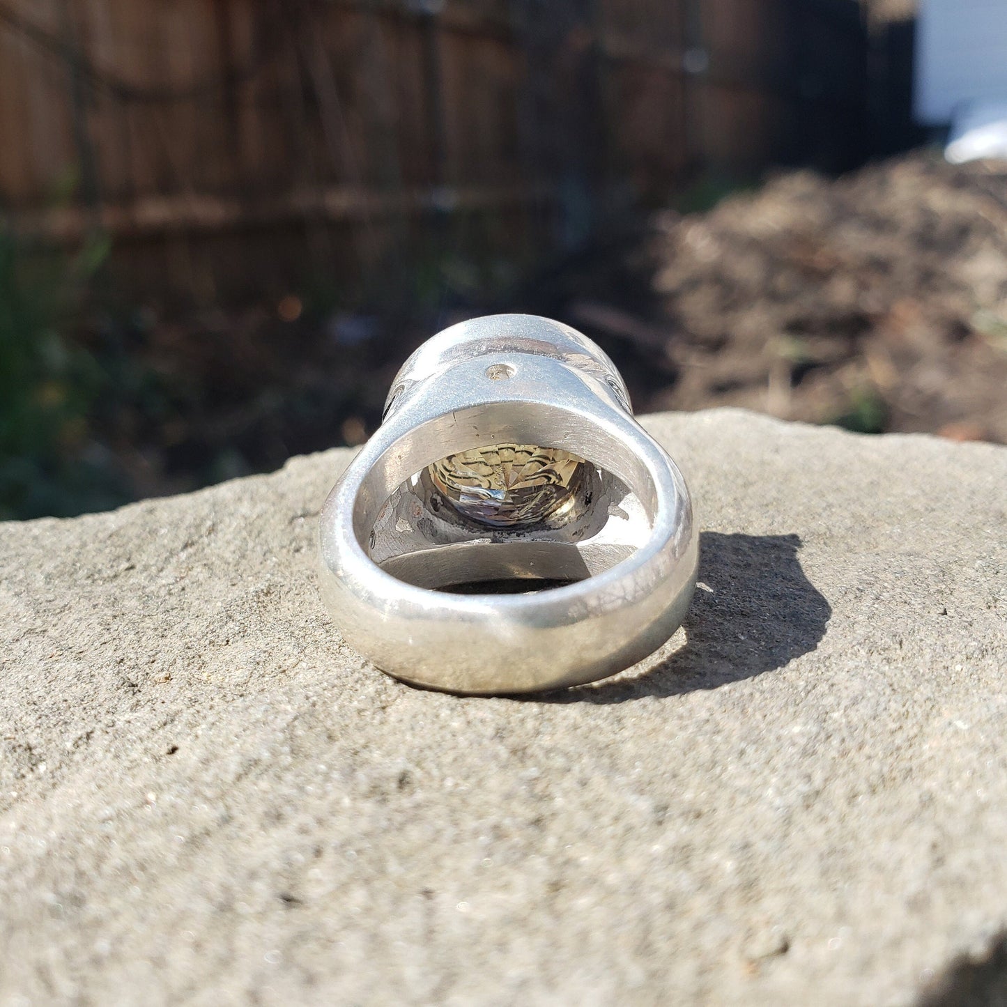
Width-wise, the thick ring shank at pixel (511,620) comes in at 0.9 inches.
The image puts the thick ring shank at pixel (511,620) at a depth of 4.0 inches.
